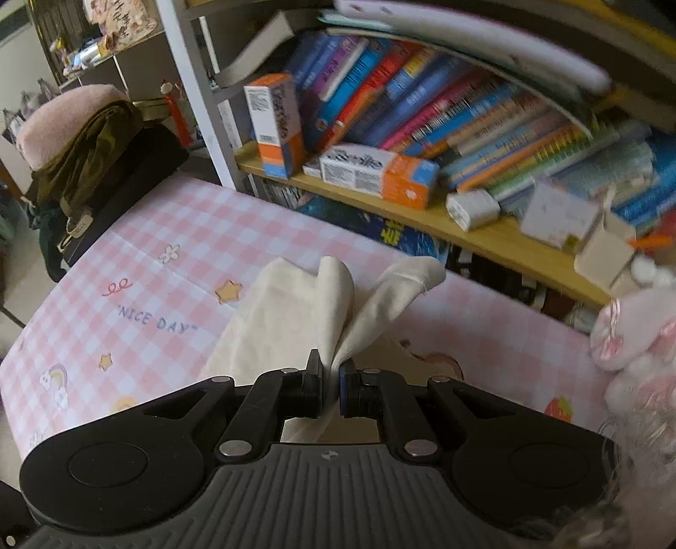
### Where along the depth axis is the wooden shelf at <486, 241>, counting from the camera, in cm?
31.6cm

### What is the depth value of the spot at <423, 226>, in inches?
13.6in

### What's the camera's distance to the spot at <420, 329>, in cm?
30.4cm

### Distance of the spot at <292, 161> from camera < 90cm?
yep

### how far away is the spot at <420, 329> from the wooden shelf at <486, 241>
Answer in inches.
4.9in

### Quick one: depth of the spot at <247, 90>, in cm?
32.3cm

